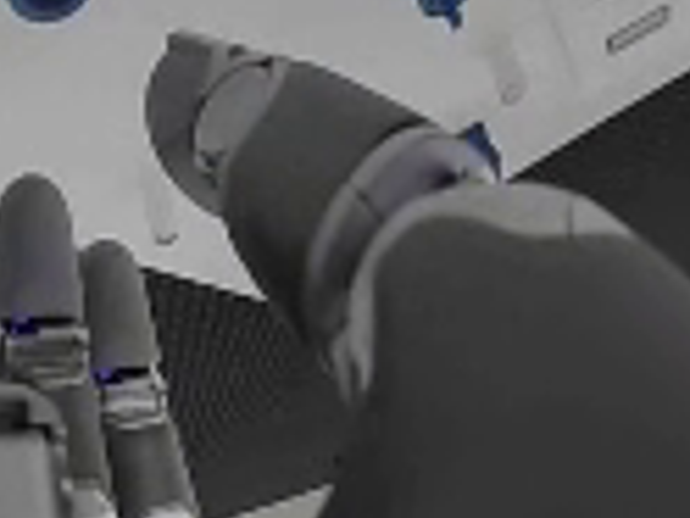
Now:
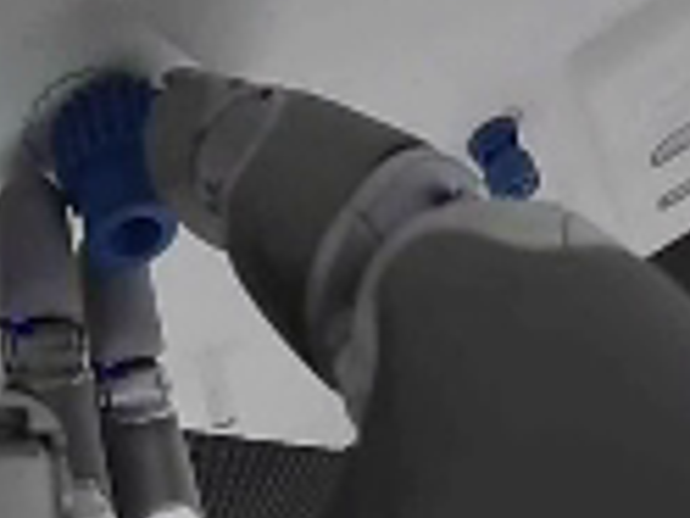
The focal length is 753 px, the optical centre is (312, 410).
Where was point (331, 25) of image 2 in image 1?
out of view
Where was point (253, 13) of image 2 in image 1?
out of view
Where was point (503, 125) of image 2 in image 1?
out of view
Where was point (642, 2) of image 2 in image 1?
out of view
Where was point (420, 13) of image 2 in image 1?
out of view
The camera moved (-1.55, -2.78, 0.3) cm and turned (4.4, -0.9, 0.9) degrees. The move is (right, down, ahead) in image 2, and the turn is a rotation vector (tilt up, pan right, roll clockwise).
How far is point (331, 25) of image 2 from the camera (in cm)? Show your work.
Match in image 1: out of view, so can't triangulate
Depth by eye ≈ 13.1 cm
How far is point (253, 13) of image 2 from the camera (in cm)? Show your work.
Match in image 1: out of view, so can't triangulate
Depth by eye ≈ 12.2 cm
